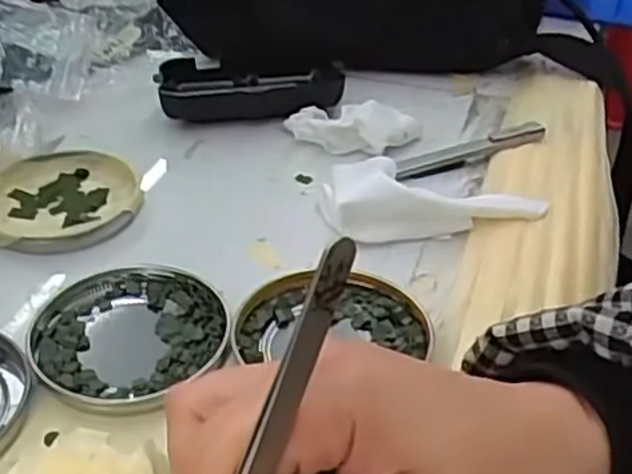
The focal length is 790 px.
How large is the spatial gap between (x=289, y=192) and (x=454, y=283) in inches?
4.33

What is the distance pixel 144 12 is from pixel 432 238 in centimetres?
30.0

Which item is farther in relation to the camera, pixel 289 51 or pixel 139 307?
pixel 289 51

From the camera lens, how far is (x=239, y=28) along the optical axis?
1.765 feet

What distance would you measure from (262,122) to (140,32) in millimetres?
132

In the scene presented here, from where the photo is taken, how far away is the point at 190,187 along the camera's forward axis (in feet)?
1.36

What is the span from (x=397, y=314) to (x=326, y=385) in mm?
135

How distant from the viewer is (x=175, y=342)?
0.32 m

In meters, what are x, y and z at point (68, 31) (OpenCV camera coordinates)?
(-0.166, -0.138, 0.521)

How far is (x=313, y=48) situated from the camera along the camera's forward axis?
0.53 metres

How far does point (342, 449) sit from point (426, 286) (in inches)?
6.50

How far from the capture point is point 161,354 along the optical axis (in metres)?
0.32

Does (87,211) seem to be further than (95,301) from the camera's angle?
Yes

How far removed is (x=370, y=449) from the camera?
19.7 cm

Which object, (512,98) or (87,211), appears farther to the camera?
(512,98)

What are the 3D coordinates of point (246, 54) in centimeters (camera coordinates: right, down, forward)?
(-4.9, -12.9, 55.1)

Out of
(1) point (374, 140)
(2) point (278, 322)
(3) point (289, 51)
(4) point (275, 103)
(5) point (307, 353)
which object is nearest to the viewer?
(5) point (307, 353)

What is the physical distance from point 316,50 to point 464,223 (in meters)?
0.21

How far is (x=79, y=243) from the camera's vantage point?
14.50 inches

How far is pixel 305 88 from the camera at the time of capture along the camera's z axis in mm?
487

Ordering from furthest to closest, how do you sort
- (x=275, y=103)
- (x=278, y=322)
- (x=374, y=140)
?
(x=275, y=103) > (x=374, y=140) > (x=278, y=322)

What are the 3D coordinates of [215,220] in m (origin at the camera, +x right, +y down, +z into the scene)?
(-0.051, -0.008, 0.401)

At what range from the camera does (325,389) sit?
7.74 inches
